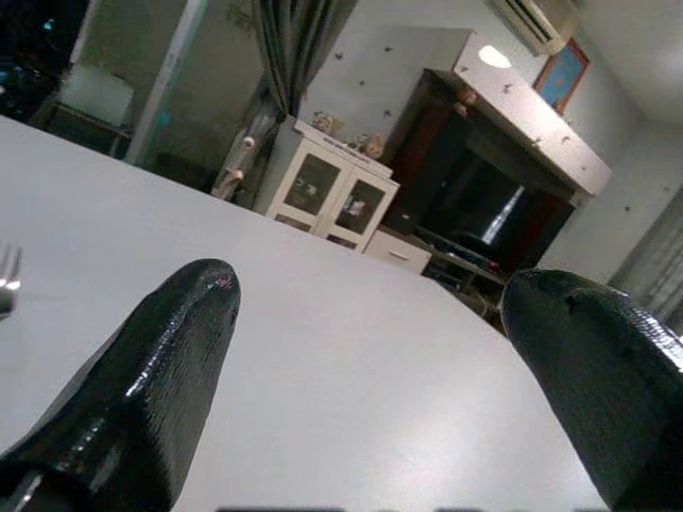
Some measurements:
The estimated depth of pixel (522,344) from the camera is 99 mm.
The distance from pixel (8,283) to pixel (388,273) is 685 mm.
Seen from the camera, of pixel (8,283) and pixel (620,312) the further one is pixel (8,283).
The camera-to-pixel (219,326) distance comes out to 89 mm.
